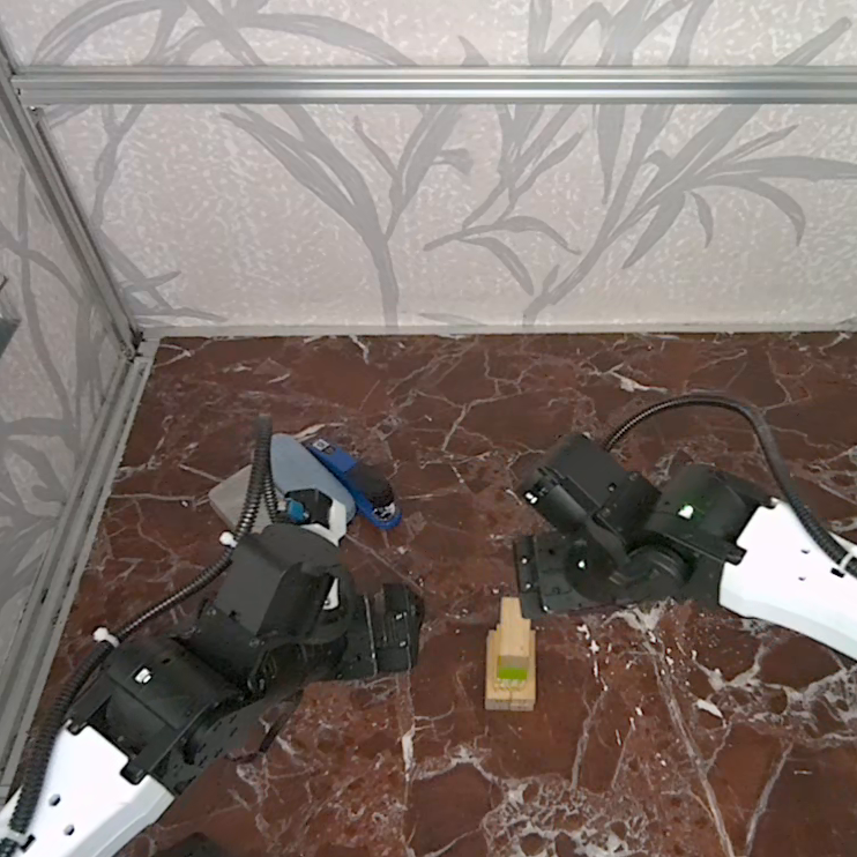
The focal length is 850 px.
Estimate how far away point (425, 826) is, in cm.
81.8
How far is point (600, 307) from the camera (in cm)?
126.4
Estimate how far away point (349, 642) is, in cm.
64.9
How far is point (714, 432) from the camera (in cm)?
113.0
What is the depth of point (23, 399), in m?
1.032
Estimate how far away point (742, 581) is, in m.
0.517
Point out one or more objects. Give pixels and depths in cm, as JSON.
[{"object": "blue black tool", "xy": [372, 496], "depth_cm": 101.2}]
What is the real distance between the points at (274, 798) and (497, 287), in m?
0.718
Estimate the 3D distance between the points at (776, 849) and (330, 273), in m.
0.885
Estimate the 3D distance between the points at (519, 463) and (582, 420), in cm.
10.9
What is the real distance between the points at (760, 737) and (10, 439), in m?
0.907
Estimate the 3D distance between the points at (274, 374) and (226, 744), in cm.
74.6
